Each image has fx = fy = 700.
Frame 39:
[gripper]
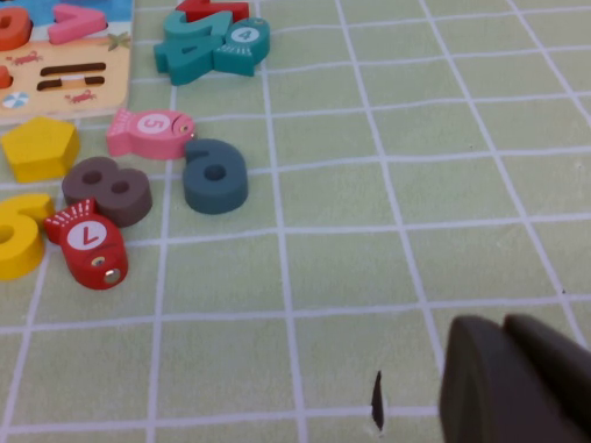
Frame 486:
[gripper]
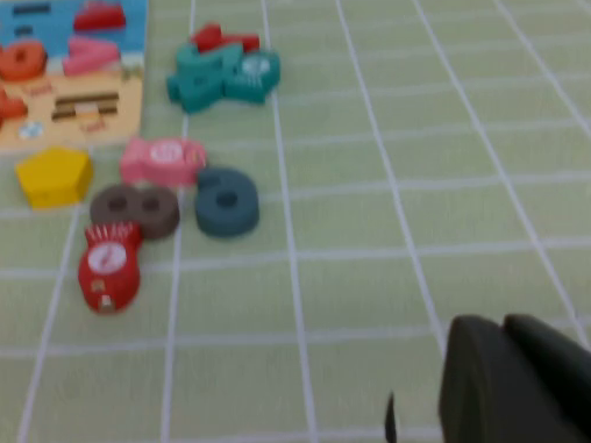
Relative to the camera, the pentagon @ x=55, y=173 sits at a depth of 32 centimeters.
